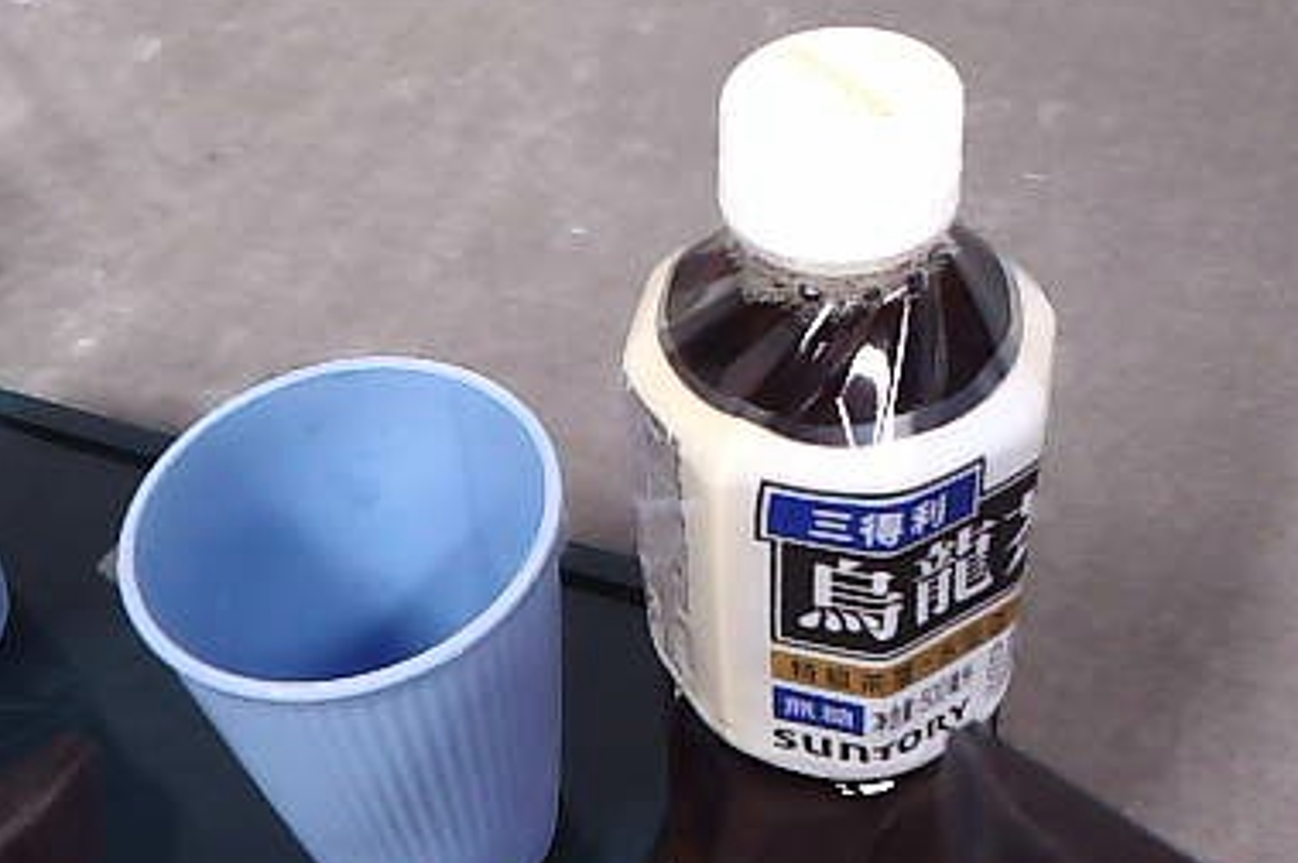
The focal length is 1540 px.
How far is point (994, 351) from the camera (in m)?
0.21
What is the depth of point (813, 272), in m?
0.20
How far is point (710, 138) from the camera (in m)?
0.53
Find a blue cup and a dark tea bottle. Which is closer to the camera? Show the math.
Blue cup: pixel (340, 546), depth ≈ 33.9 cm
Dark tea bottle: pixel (837, 357), depth ≈ 20.2 cm
Compare the depths: 20.2 < 33.9
Closer to the camera: dark tea bottle
